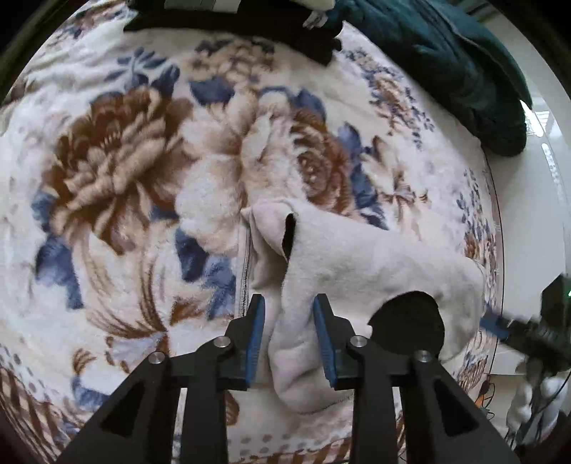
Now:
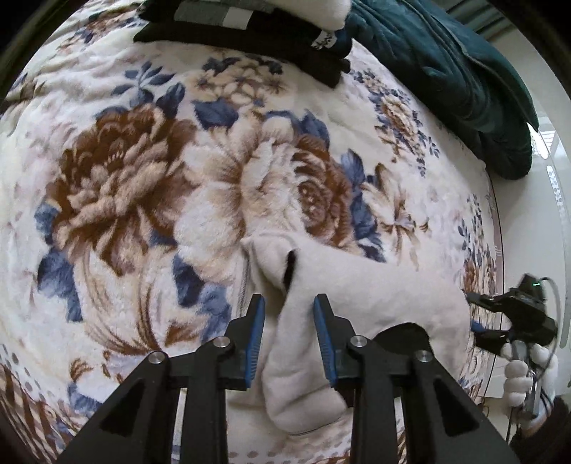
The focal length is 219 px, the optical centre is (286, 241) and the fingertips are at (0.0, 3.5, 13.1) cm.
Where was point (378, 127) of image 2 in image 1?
[373, 102]
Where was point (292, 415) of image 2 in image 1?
[299, 392]
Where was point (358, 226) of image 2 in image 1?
[359, 195]
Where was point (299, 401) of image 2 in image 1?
[305, 377]
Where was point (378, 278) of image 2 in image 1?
[381, 246]
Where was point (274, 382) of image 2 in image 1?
[280, 355]
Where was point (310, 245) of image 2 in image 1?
[311, 211]
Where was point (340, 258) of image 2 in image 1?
[342, 225]
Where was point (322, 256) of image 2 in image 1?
[323, 222]
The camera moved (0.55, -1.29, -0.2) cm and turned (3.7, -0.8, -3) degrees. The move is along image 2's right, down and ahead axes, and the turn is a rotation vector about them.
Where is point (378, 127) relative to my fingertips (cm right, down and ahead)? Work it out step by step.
In image 1: (373, 102)
Lens distortion: too large to triangulate
Depth by eye ≈ 25.6 cm
Right of the camera ≈ 12.8 cm
Down from the camera ≈ -15.8 cm
From the fingertips = (right, down, depth) − fingertips = (12.8, -15.8, 25.6) − (0.0, 3.5, 13.1) = (12.8, -19.3, 12.5) cm
Is that point where the fingertips would close? no
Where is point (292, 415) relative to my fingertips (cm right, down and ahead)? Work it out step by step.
In image 1: (299, 392)
Lens distortion: too large to triangulate
Depth by eye ≈ 11.1 cm
Right of the camera ≈ 0.3 cm
Down from the camera ≈ 11.6 cm
From the fingertips = (right, down, depth) − fingertips = (0.3, 11.6, 11.1) − (0.0, 3.5, 13.1) = (0.3, 8.1, -2.0) cm
Is that point where the fingertips would close? no
